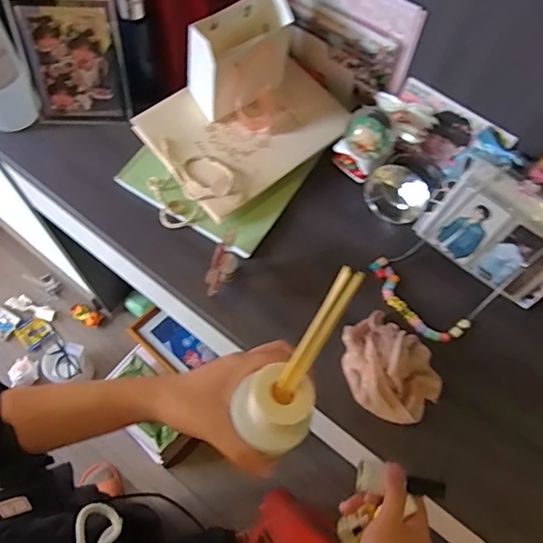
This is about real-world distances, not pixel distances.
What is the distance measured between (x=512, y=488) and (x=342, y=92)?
0.562 metres

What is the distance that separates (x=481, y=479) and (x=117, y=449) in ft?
3.131

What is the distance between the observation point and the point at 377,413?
0.552 m

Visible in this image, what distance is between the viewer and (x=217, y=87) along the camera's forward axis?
0.593m

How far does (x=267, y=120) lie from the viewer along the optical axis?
2.198 feet

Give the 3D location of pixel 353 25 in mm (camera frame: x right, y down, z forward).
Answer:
(100, -304, 623)

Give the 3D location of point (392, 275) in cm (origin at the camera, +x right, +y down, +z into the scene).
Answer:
(14.7, 0.5, 62.1)

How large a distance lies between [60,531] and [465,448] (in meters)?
0.499

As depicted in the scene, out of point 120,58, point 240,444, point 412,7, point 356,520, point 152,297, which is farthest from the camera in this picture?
point 152,297

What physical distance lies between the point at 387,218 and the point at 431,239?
64 millimetres

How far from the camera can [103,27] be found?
0.600 m

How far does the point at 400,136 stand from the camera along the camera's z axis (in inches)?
26.29

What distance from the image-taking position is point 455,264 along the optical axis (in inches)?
24.49

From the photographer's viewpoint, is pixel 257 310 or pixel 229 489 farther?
pixel 229 489

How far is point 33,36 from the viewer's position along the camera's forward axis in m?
0.601

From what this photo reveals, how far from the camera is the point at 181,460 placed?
1.240 m

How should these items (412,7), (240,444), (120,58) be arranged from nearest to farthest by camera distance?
(240,444) < (412,7) < (120,58)

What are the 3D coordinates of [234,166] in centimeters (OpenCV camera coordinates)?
(-4.7, -13.3, 63.9)

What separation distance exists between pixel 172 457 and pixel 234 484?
0.165 metres

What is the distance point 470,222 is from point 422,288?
0.101m

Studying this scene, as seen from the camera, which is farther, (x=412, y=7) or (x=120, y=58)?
(x=120, y=58)

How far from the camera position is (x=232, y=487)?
1.233 m

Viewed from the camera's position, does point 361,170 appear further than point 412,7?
Yes
